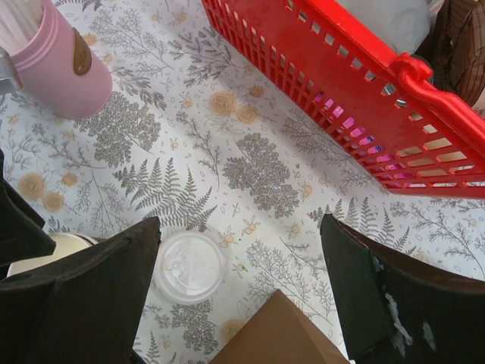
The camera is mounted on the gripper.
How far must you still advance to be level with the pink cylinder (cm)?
24.0 centimeters from the fingertips.
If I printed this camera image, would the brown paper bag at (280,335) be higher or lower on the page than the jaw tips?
In the camera image, the brown paper bag at (280,335) appears lower than the jaw tips.
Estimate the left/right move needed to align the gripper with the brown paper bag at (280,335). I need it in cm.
Probably 3.8 centimeters to the right.
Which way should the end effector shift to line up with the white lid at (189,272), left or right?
Pretty sure it's left.
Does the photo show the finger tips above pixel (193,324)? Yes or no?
Yes.
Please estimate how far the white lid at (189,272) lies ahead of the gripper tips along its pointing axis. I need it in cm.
Roughly 8.2 centimeters ahead of the tips.
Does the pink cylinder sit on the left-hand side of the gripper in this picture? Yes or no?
yes
